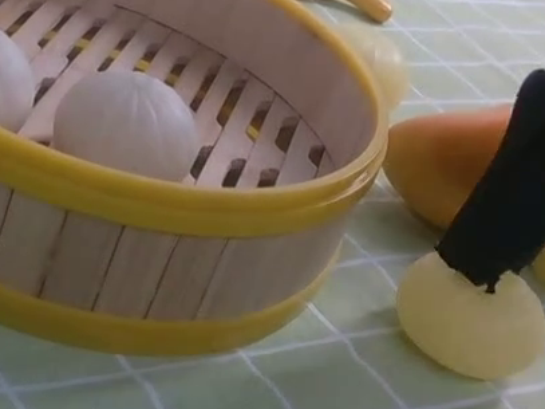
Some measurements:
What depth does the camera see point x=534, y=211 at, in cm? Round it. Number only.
43
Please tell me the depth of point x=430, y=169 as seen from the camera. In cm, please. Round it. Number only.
53
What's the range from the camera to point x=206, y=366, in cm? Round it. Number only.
41
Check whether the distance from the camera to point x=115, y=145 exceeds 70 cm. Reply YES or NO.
NO
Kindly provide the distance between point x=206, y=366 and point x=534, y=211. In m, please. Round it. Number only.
0.12
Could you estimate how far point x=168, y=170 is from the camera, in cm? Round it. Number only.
41
